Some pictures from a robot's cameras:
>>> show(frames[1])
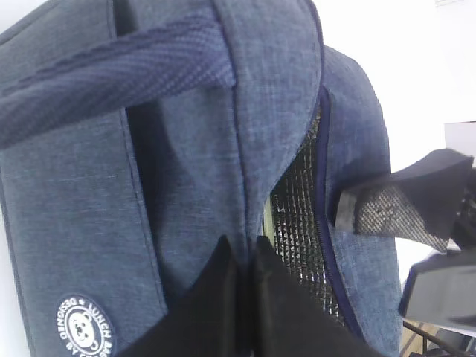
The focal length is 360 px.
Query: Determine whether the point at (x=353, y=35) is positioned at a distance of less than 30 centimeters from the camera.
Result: no
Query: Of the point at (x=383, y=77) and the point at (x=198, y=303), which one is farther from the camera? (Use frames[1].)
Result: the point at (x=383, y=77)
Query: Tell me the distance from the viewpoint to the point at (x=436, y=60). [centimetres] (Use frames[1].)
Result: 74.8 centimeters
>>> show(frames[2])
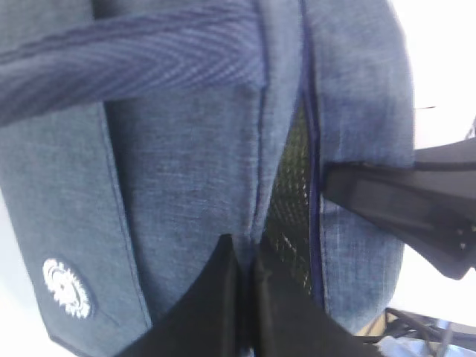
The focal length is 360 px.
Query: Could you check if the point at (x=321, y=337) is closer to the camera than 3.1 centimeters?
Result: no
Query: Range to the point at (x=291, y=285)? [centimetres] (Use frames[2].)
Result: 8.6 centimeters
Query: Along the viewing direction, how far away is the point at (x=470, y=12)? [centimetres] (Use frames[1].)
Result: 74.3 centimeters
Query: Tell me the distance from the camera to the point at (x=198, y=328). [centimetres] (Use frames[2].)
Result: 6.9 centimeters
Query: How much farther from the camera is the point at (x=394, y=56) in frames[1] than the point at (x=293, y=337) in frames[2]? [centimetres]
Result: 53.5 centimeters
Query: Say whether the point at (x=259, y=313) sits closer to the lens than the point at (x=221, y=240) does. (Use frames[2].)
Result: yes
